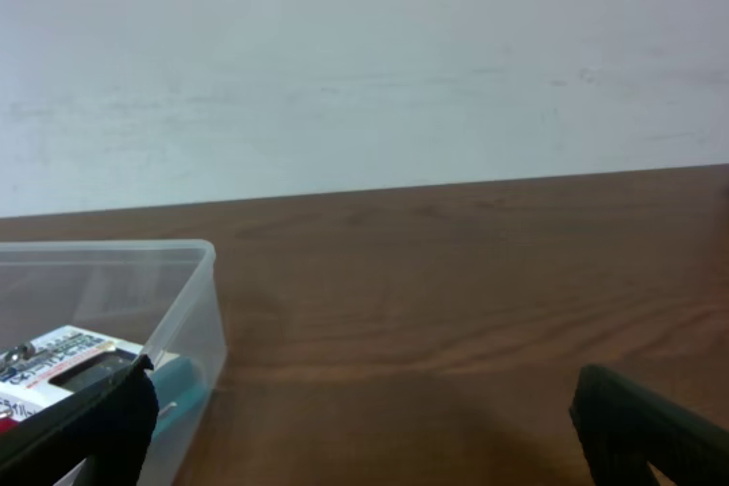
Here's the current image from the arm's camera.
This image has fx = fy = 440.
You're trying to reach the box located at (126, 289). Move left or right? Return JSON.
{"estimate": "left"}

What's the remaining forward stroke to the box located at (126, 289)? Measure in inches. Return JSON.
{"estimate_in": 8.8}

